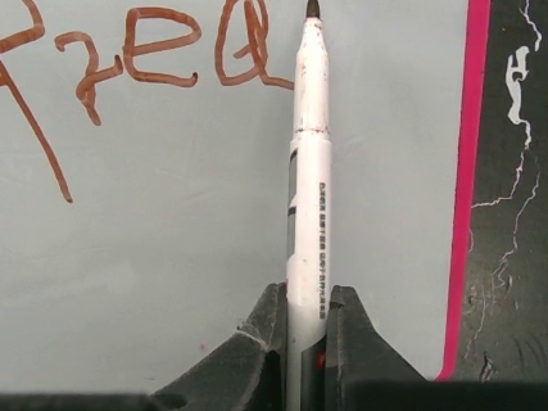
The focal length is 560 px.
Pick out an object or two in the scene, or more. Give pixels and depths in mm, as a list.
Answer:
- slim white-barrelled marker (311, 163): 125 mm

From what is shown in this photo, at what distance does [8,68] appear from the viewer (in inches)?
5.85

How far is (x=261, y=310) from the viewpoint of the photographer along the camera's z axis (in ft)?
0.391

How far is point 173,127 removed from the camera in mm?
162

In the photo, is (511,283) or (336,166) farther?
(511,283)

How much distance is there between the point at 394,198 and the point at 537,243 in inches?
6.56

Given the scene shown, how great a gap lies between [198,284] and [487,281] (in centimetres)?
18.0

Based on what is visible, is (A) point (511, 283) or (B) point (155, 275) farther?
(A) point (511, 283)

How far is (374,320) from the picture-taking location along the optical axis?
228 millimetres

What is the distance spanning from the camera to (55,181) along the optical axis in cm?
17.1

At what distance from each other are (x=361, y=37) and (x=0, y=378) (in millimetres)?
190

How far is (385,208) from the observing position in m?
0.188

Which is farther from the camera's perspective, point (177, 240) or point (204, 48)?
point (177, 240)

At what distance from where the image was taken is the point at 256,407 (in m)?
0.069

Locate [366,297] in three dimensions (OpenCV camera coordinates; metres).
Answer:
(0.037, 0.036, 0.217)

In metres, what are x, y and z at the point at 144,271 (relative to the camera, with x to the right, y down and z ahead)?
(-0.044, 0.023, 0.197)

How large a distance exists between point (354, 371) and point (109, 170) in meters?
0.111

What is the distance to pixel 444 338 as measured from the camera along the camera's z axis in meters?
0.244
